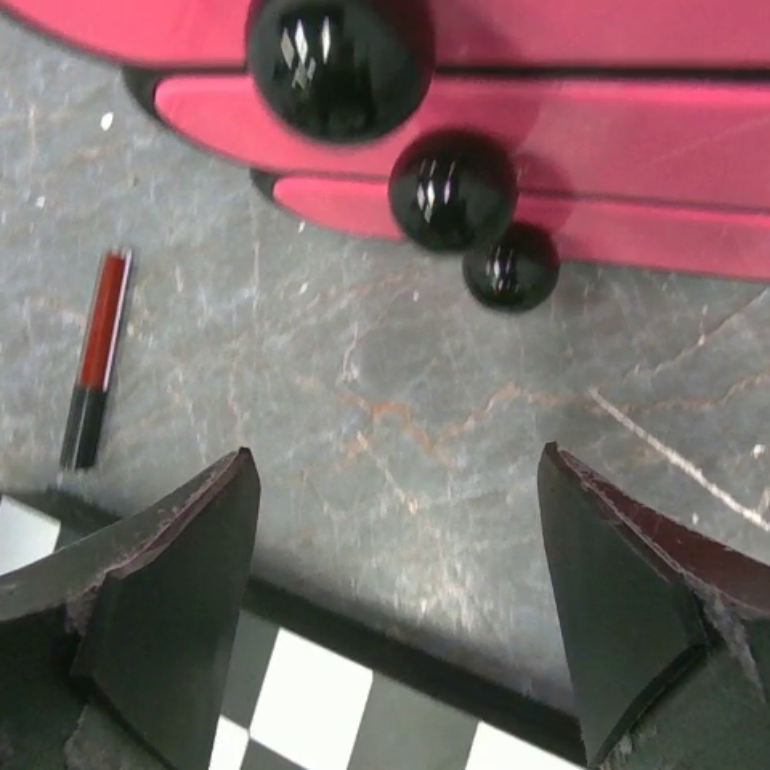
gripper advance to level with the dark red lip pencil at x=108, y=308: 0.147 m
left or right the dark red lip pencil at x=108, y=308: left
